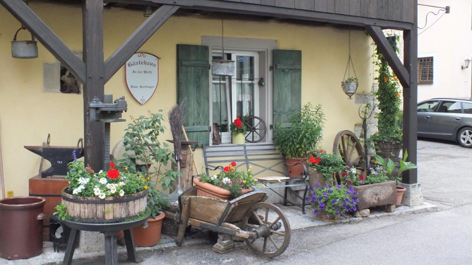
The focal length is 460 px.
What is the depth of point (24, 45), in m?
5.20
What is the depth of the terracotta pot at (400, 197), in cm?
676.6
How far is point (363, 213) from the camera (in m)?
6.25
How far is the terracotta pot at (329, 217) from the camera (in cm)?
605.9
